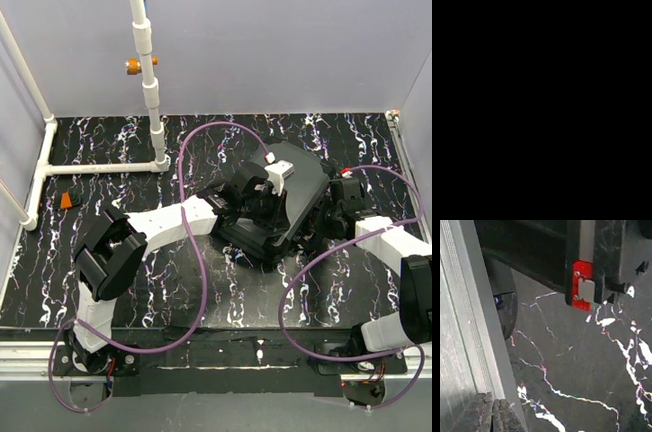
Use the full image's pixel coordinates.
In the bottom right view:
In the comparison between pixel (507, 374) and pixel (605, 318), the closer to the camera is pixel (507, 374).
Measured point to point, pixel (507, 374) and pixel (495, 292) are 96 mm apart.
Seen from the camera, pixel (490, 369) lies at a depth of 149 mm.
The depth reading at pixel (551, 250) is 196 mm.
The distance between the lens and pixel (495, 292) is 242 mm.
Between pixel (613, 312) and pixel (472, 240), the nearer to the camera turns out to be pixel (472, 240).
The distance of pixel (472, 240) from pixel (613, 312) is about 183 mm.
